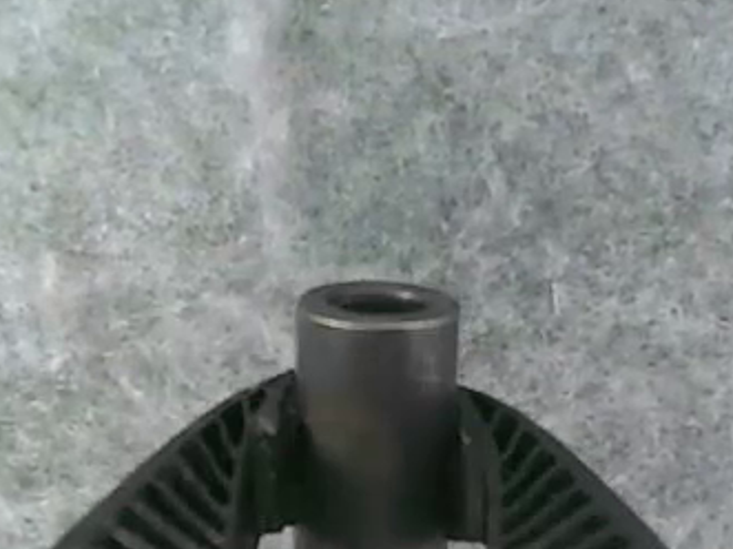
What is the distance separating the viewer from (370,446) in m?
0.119

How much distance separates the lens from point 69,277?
0.160 m

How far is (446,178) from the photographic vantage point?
155 millimetres

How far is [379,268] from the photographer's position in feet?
0.515

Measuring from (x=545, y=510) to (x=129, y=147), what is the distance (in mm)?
89

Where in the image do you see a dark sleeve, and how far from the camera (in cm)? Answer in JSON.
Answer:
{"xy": [375, 452], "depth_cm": 11.9}

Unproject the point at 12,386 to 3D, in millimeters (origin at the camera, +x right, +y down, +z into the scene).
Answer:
(-55, 17, 161)

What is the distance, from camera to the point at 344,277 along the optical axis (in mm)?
157

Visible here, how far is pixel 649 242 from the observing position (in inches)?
6.09

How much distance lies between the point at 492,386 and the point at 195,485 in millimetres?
61

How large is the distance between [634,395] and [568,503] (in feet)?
0.182

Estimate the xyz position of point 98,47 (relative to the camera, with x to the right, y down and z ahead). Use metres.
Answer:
(-0.041, -0.035, 0.157)

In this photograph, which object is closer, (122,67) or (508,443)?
(508,443)

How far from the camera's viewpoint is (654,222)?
154 mm

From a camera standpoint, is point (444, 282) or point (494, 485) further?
point (444, 282)

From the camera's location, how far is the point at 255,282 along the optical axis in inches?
6.22

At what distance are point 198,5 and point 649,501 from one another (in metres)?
0.106
